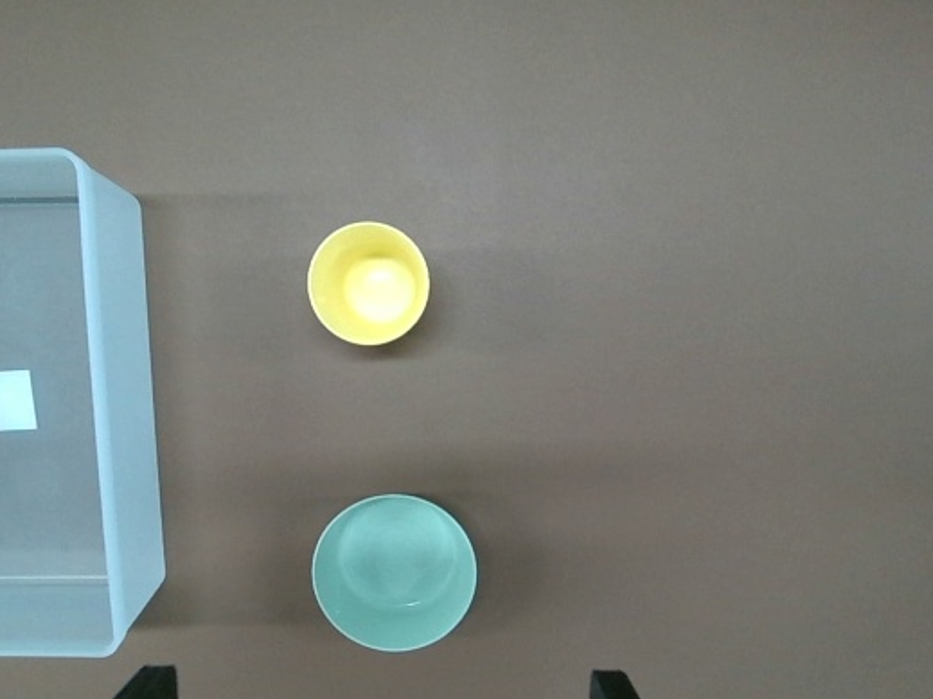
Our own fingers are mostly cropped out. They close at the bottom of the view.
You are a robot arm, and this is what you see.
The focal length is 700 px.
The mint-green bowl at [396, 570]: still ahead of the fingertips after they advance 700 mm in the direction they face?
No.
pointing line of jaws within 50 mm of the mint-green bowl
No.
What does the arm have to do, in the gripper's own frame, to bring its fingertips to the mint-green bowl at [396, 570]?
Left by 18 mm, down by 93 mm and forward by 383 mm.
